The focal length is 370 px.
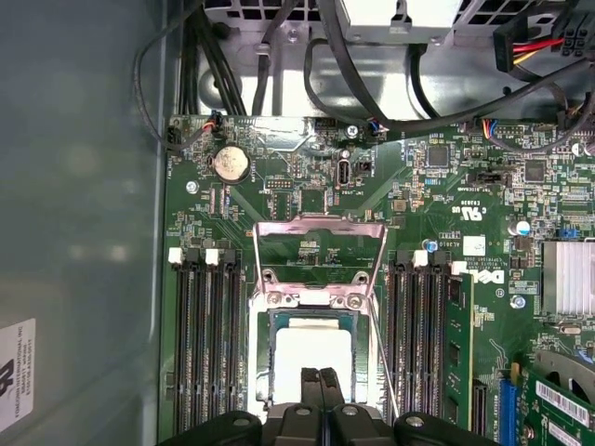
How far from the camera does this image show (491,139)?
20.2 cm

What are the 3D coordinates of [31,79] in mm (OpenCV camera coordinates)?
(-83, -46, 113)

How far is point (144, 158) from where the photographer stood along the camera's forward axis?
19.8cm

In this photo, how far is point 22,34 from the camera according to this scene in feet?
0.358

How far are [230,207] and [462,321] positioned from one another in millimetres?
144

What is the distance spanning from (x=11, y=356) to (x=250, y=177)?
0.470 ft

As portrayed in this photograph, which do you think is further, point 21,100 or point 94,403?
point 94,403

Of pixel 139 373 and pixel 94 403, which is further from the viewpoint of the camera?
pixel 139 373

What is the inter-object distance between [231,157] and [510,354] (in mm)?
202

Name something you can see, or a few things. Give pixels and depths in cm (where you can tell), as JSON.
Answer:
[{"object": "cables", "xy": [351, 74]}, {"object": "cpu cover", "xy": [321, 226]}, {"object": "case wall", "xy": [84, 231], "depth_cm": 14.4}]

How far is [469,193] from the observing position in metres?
0.219

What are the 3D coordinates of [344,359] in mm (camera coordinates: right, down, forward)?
(26, 75, 208)

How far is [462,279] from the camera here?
19.4cm

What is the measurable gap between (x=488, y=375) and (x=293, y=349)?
0.385 feet

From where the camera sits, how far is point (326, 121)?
217mm

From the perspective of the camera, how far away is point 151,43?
0.621 feet

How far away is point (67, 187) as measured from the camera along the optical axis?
0.132 m

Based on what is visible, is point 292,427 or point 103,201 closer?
point 292,427
